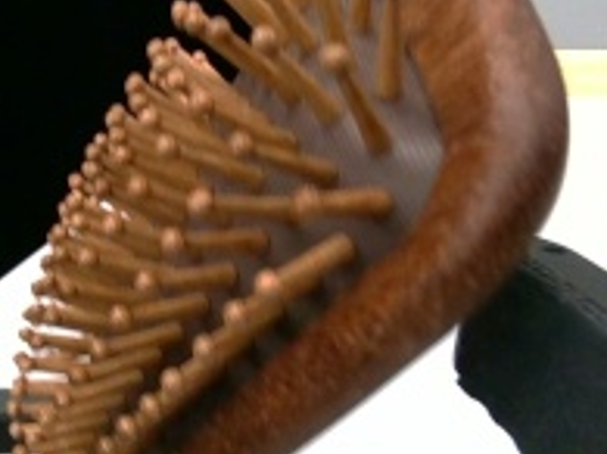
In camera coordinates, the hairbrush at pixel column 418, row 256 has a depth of 79 mm.
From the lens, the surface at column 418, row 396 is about 294 mm away.
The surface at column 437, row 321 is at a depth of 78 mm.
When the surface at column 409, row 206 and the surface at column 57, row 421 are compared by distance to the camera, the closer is the surface at column 409, row 206.
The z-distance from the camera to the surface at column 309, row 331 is 83 mm.
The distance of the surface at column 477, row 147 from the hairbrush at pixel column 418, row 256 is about 13 mm.
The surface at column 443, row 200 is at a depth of 80 mm.
